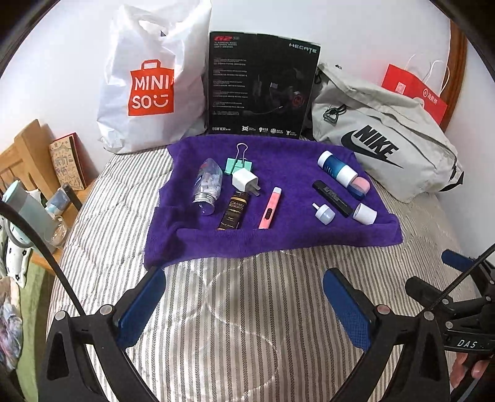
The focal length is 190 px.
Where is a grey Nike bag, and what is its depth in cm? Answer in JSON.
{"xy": [380, 139], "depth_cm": 28.5}
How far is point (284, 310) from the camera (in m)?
0.188
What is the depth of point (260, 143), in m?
0.335
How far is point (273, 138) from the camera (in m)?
0.335
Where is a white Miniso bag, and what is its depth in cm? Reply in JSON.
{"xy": [148, 83], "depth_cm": 22.8}
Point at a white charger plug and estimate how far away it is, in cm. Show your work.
Position in the image: (245, 181)
Endpoints: (240, 191), (252, 173)
Span in the image = sqrt((252 - 240)**2 + (191 - 173)**2) = 22 px
True span ~ 3.2 cm
Distance = focal length * true span / span in the image = 190 * 3.2 / 22 = 27.6 cm
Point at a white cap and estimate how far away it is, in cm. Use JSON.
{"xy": [365, 213], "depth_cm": 24.7}
